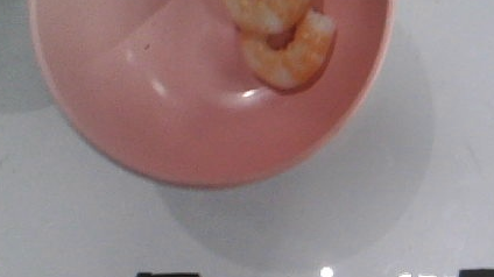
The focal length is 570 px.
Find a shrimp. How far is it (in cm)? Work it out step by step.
Position in the image: (286, 69)
Edges: (250, 67), (332, 39)
Span in the image = √((332 - 250)² + (67 - 39)²) = 87 px
Real span ≈ 3.9 cm
Distance from the camera = focal length · real span / span in the image = 570 · 3.9 / 87 = 25.6 cm
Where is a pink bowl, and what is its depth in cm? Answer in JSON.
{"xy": [135, 34], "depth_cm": 25.6}
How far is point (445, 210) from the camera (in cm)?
26.7
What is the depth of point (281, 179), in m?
0.272
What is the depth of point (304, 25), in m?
0.250
